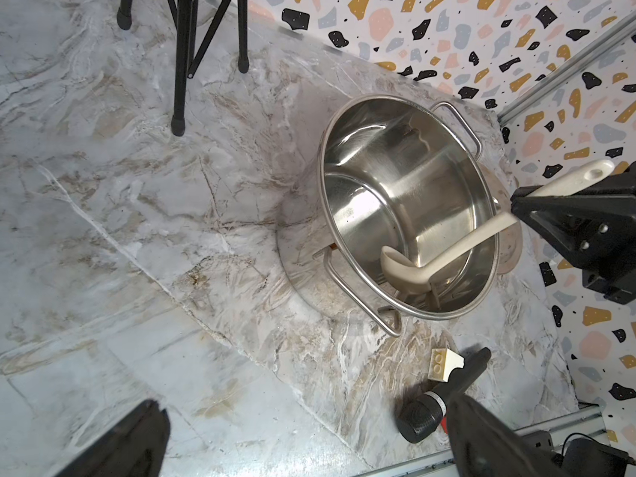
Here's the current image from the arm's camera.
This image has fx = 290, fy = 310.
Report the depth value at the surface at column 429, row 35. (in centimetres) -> 65.1
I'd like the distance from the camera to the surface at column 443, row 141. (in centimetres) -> 42.1
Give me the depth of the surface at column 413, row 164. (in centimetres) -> 47.7
